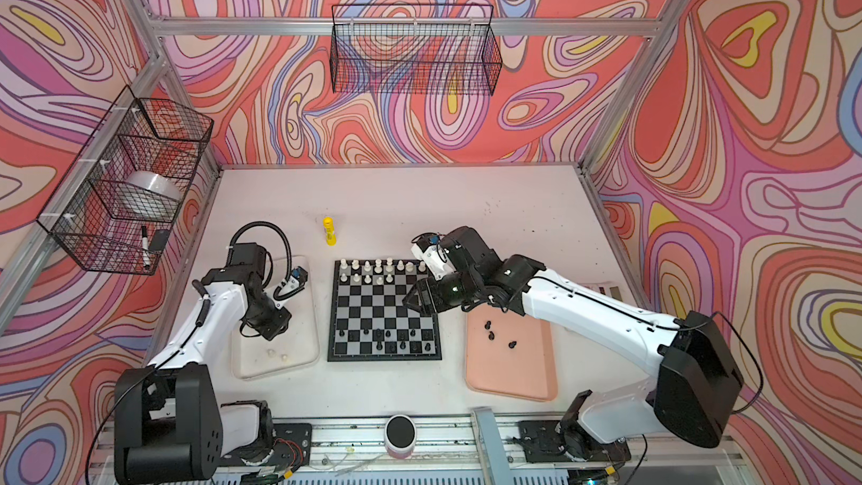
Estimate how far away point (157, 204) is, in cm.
73.2
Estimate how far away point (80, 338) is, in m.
0.723
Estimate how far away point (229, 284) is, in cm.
59.6
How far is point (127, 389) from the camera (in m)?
0.411
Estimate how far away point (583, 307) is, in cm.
51.5
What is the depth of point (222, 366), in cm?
80.1
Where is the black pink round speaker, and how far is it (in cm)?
(400, 432), 71.8 cm
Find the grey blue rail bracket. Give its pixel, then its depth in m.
(492, 456), 0.691 m
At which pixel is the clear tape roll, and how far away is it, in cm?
(159, 187), 72.9 cm
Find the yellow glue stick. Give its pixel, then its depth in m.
(331, 238), 1.027 m
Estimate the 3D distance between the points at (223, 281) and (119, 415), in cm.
22.2
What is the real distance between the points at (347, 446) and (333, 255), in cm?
43.7
